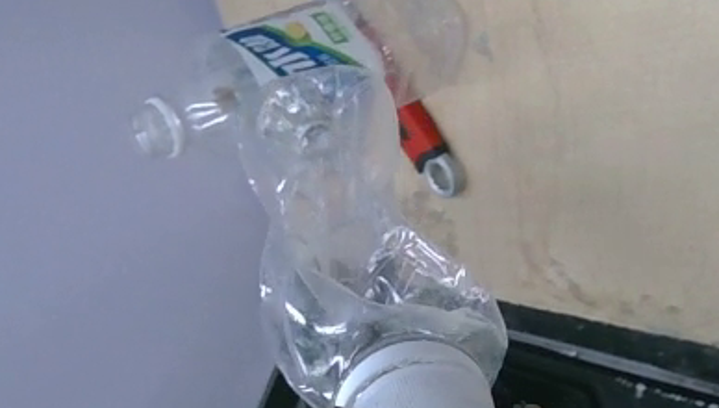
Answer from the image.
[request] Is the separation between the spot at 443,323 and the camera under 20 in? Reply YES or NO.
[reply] YES
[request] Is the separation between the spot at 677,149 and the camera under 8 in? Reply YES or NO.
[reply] NO
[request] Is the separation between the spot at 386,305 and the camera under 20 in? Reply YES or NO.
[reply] YES
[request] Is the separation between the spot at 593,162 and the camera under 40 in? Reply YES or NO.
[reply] YES
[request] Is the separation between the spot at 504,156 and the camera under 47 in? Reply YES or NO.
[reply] YES
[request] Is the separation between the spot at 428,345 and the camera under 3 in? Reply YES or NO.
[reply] NO
